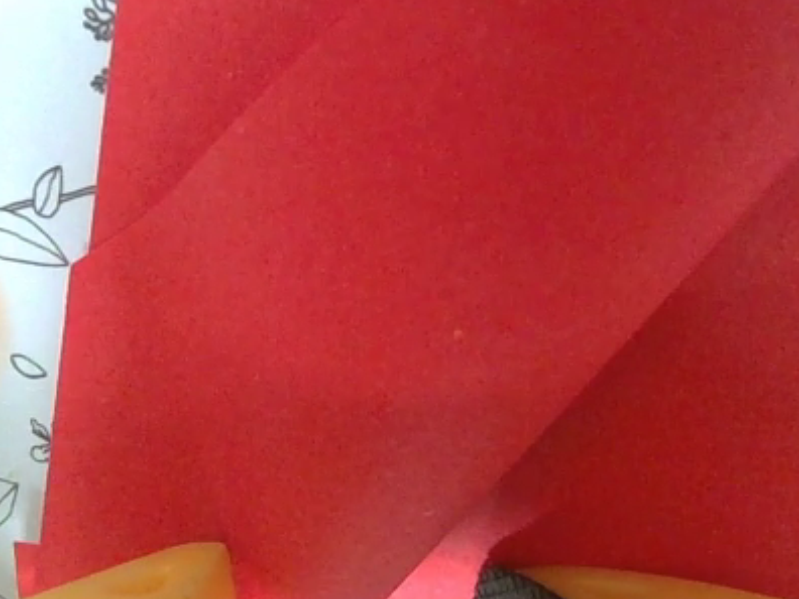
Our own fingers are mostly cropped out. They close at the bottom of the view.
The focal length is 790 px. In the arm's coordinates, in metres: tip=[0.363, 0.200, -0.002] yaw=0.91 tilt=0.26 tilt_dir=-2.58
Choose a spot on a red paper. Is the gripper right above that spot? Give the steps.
Red paper: at (515, 47)
Going straight down, the gripper lands at: (389, 573)
Error right in the picture ≈ 0.013 m
Error up in the picture ≈ 0.060 m
Picture right, in the arm's axes = (cos(yaw), sin(yaw)) = (cos(0.91), sin(0.91)) = (0.614, 0.790)
Picture up, in the arm's axes = (-sin(yaw), cos(yaw)) = (-0.790, 0.614)
Move = error right × picture right + error up × picture up = 0.013 × (0.614, 0.790) + 0.060 × (-0.790, 0.614) = (-0.039, 0.047) m
New position = tip + move = (0.363, 0.200) + (-0.039, 0.047) = (0.324, 0.247) m
Distance to move = √((-0.039)² + 0.047²) = 0.061 m
Lined up (within 0.02 m)? 0.061 ≥ 0.02, so no
